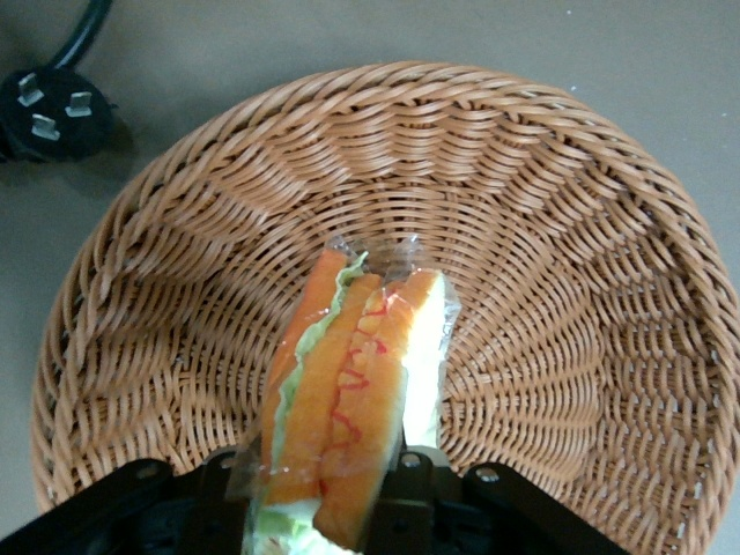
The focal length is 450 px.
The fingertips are 3 inches off the tabletop.
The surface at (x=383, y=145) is 1 inch above the tabletop.
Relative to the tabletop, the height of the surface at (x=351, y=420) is 5 inches.
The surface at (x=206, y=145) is 2 inches above the tabletop.
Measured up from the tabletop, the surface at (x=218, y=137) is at 2 inches.
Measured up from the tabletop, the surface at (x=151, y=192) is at 2 inches.
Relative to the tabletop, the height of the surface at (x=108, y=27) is 0 inches.
